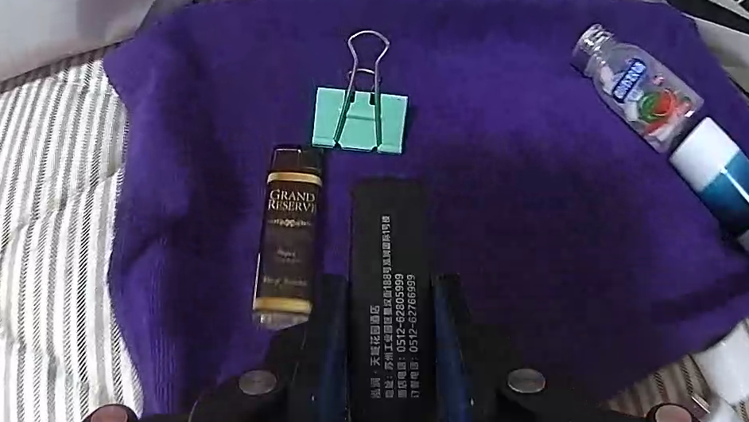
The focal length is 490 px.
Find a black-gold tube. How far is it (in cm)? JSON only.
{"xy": [292, 201], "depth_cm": 19.5}
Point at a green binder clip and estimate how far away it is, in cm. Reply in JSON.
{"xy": [366, 123], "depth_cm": 22.1}
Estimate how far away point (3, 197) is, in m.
0.188
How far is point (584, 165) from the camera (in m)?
0.241
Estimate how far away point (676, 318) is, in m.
0.192
